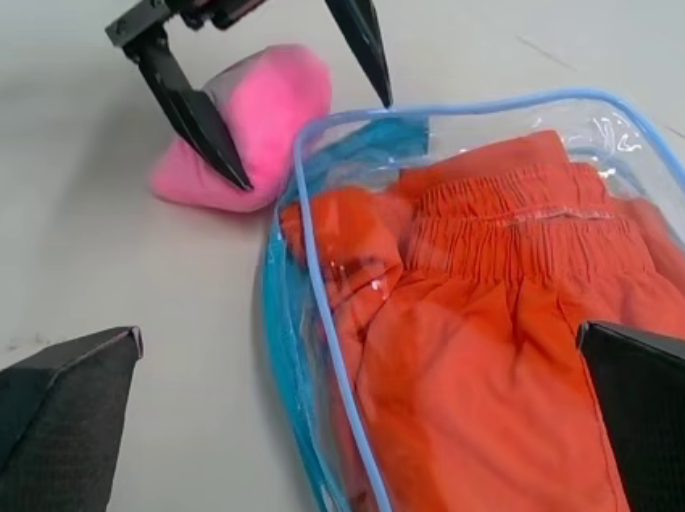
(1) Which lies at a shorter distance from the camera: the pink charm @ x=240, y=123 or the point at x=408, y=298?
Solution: the point at x=408, y=298
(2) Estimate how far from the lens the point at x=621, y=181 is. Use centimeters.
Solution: 32.7 cm
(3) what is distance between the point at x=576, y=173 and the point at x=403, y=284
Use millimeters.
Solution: 115 mm
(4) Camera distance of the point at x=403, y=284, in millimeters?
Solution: 255 mm
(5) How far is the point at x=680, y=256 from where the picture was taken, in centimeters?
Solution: 27.7 cm
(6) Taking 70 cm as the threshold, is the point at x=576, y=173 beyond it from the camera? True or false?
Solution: false
